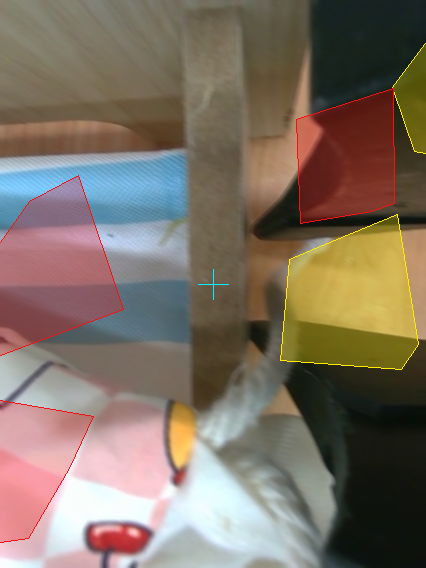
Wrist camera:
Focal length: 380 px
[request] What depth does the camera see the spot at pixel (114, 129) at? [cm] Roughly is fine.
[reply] 21
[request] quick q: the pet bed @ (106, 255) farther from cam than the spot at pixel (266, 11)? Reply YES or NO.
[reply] YES
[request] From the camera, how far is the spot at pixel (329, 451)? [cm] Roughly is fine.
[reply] 8
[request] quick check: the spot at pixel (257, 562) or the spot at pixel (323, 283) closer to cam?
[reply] spot at pixel (257, 562)
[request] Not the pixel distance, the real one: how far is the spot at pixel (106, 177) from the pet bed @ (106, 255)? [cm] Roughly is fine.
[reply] 3
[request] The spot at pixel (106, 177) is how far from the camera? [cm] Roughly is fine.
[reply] 12
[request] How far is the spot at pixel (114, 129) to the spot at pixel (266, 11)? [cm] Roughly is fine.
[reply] 14
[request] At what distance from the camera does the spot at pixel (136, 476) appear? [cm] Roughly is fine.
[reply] 7
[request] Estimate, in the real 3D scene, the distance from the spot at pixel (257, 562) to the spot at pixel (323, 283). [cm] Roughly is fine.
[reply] 15
